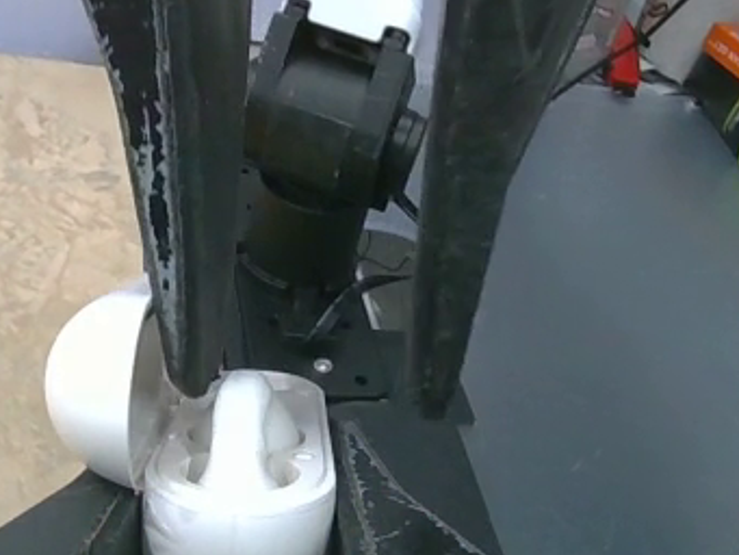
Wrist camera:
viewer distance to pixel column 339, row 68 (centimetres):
38.3
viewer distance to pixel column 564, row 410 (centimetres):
45.7
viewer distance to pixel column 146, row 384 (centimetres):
10.2
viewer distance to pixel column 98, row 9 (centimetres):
9.0
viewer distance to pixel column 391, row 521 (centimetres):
9.5
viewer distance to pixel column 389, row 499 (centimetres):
10.3
